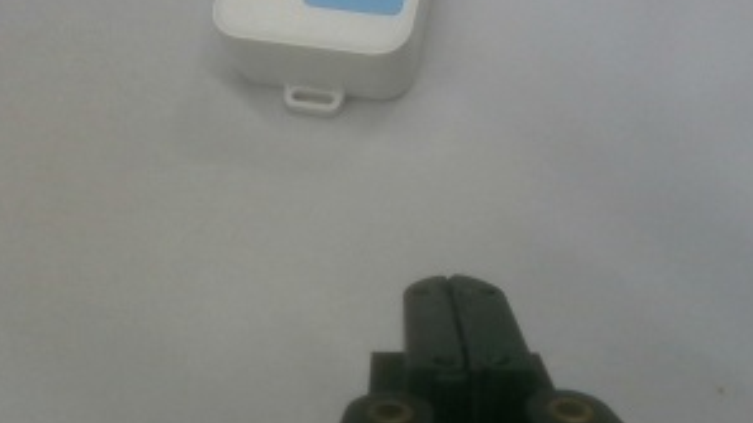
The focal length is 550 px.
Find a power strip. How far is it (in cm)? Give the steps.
Location: (323, 36)
Opposite edges: (229, 48), (419, 48)
Size in the image = 419 - 229 = 190 px
Real size ~ 6.7 cm
Distance from the camera = focal length * real size / size in the image = 550 * 6.7 / 190 = 19.4 cm
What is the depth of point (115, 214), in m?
0.202
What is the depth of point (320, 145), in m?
0.206
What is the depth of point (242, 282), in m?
0.193
